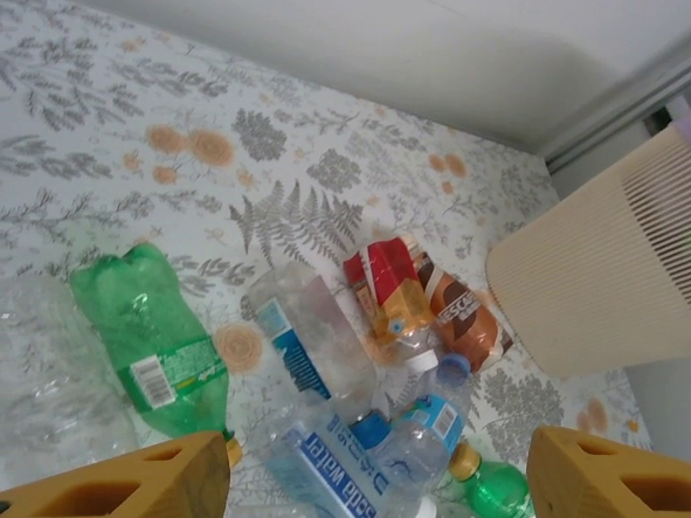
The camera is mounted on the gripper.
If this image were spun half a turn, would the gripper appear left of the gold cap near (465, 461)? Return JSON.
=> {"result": "no"}
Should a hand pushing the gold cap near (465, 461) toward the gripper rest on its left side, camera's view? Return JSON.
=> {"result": "no"}
